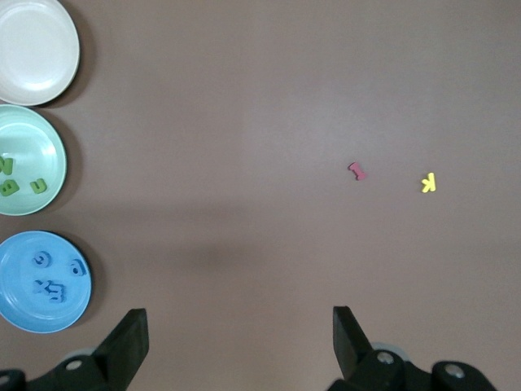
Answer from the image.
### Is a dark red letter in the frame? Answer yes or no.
yes

